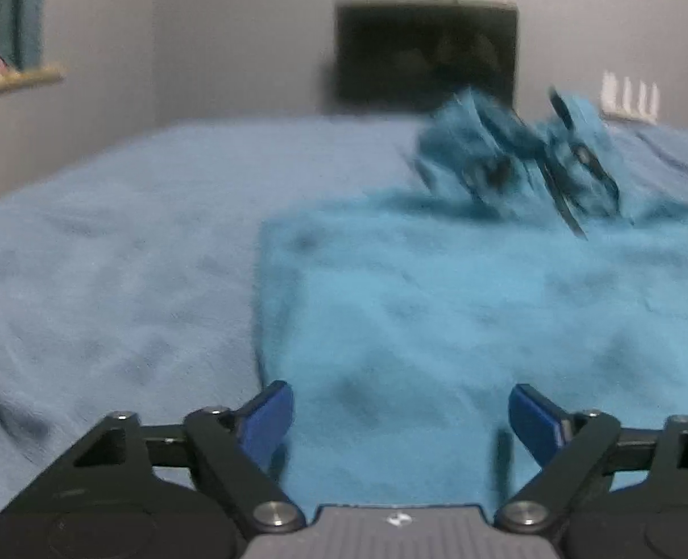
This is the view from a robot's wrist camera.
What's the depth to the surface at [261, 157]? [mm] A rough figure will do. The depth at the surface at [261, 157] is 638 mm.
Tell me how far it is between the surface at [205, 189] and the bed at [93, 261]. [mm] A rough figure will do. The Euclidean distance from the surface at [205, 189] to the bed at [93, 261] measures 204 mm.
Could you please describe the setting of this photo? It looks like a bedroom, with a large bed covered in soft fabric.
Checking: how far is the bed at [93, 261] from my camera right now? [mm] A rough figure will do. From where the picture was taken, the bed at [93, 261] is about 324 mm away.
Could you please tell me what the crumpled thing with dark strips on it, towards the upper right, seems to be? A bunched-up piece of teal fabric
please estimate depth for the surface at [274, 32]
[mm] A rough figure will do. The depth of the surface at [274, 32] is 1836 mm.
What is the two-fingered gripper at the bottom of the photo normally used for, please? It is normally used for grasping and holding objects.
